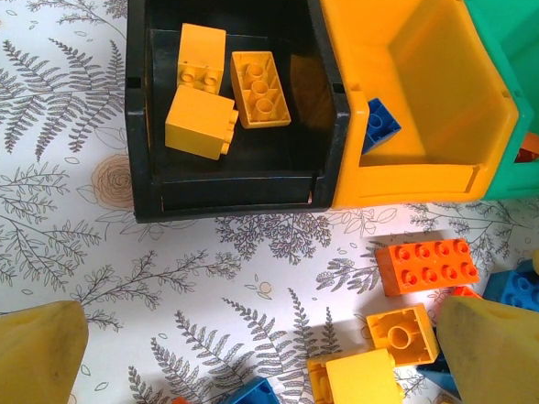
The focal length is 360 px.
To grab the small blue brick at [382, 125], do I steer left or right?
right
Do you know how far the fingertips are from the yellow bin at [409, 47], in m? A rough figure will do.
about 0.30 m
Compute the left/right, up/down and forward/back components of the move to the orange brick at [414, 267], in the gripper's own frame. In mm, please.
104 mm right / 82 mm down / 121 mm forward
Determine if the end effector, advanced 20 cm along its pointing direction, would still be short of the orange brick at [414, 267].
no
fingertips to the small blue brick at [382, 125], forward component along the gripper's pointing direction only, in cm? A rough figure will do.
about 20 cm
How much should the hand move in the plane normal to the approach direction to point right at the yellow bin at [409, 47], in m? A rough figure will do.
0.13 m right / 0.04 m up
